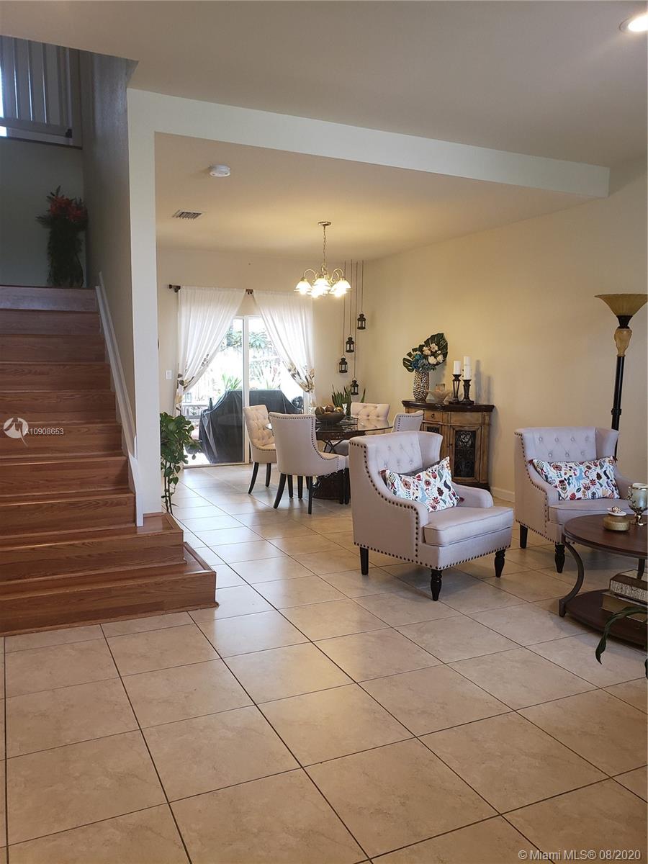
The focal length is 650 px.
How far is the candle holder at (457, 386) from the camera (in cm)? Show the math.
Opposite edges: (456, 374), (456, 402)
Physical span ≈ 31.6 cm
Span in pixels = 402 − 374 = 28 px
Distance = focal length × physical span / span in pixels = 650 × 31.6 / 28 = 733.6 cm
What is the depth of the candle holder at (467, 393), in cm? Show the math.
Opposite edges: (465, 379), (468, 404)
Physical span ≈ 27.8 cm
Span in pixels = √((468 − 465)² + (404 − 379)²) = 25 px
Distance = focal length × physical span / span in pixels = 650 × 27.8 / 25 = 722.8 cm
